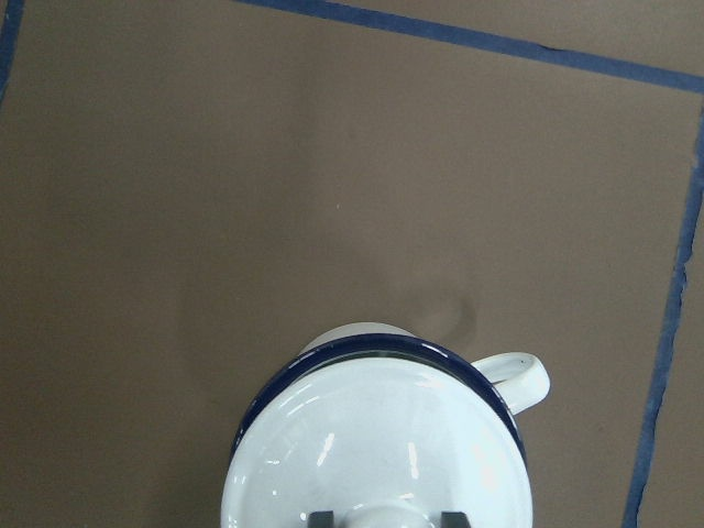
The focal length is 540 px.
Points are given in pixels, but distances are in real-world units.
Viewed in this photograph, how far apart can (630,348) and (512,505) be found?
0.186 m

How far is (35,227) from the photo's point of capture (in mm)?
290

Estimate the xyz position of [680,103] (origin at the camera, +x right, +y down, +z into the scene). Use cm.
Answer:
(16.1, -9.2, 30.6)

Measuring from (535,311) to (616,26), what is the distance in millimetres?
169

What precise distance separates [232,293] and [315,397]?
167 mm

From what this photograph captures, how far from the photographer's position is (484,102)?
0.300m

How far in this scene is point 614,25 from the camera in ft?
0.999

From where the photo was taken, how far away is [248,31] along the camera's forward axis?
0.293 meters

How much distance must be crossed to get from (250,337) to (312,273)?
0.049 m

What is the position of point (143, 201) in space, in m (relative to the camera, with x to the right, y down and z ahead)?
(-0.139, -0.034, 0.292)

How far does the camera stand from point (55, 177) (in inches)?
11.42

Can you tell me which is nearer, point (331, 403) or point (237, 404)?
point (331, 403)

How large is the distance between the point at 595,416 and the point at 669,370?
0.165 ft

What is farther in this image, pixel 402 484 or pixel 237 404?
pixel 237 404

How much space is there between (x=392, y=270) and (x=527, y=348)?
8.8cm

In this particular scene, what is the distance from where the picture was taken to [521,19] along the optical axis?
0.989ft

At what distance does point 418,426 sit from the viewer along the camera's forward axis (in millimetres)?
143

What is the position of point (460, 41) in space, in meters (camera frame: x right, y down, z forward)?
(0.034, -0.124, 0.299)

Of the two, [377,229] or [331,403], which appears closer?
[331,403]

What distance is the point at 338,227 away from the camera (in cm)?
29.7

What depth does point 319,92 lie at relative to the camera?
0.969 ft
